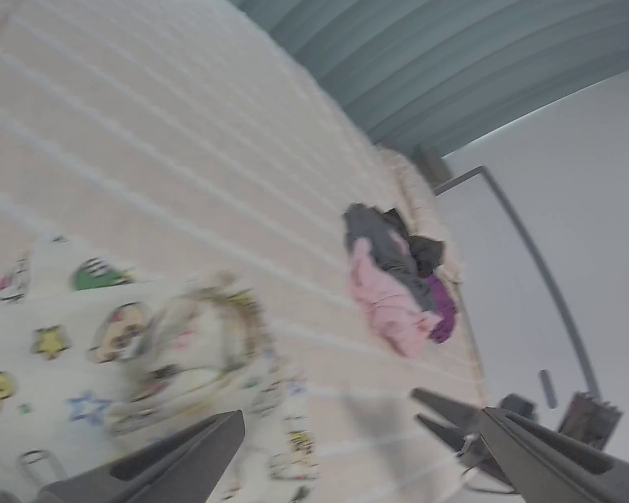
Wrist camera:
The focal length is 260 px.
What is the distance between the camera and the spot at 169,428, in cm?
14.2

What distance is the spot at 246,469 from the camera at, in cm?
16.1

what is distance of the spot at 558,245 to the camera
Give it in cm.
83.1

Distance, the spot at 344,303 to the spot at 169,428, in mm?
327

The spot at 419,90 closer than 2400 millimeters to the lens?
yes

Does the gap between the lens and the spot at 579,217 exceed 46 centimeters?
yes

